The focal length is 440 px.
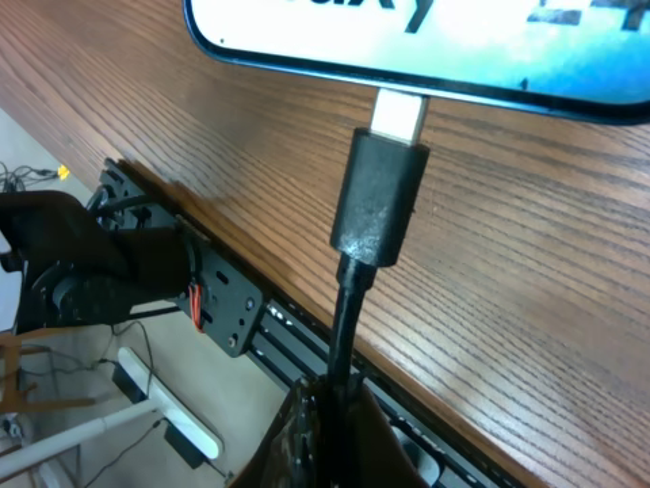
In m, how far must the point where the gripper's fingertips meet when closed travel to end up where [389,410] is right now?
0.228

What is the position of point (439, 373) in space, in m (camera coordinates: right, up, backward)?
(0.079, -0.089, -0.300)

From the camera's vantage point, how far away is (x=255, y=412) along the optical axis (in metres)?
1.599

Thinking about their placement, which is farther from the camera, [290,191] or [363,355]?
[290,191]

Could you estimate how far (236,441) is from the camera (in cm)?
166.2

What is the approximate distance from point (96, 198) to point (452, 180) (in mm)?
367

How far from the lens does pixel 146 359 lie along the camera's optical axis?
1.933 m

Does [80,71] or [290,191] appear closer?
[290,191]

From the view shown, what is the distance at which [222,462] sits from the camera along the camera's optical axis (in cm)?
171.1

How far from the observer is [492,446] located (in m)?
0.284

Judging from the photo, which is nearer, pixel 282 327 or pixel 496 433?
pixel 496 433

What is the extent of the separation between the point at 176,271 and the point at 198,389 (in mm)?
1553

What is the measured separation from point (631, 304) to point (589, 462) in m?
0.099

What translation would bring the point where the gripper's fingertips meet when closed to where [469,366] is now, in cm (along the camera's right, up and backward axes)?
(9.2, -4.7, -19.3)

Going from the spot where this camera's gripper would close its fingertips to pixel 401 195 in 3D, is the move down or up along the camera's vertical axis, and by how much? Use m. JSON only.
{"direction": "up", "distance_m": 0.043}

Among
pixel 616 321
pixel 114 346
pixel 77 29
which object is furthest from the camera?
pixel 114 346

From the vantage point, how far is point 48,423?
2.447m

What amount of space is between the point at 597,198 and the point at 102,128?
483mm

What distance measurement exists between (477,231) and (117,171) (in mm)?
361

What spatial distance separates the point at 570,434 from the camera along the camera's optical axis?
25.7 centimetres

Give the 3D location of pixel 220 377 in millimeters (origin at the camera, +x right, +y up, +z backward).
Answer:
(-398, -508, -1692)

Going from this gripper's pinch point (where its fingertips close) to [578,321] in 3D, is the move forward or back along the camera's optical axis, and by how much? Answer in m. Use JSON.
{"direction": "forward", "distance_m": 0.156}

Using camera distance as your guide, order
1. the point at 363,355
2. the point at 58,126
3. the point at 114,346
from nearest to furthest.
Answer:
the point at 363,355
the point at 58,126
the point at 114,346

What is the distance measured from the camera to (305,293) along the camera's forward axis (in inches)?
14.05

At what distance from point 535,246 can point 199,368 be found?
1688 mm

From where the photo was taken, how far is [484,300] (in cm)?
28.0

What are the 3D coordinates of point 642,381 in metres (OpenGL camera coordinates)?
(0.177, -0.077, -0.236)
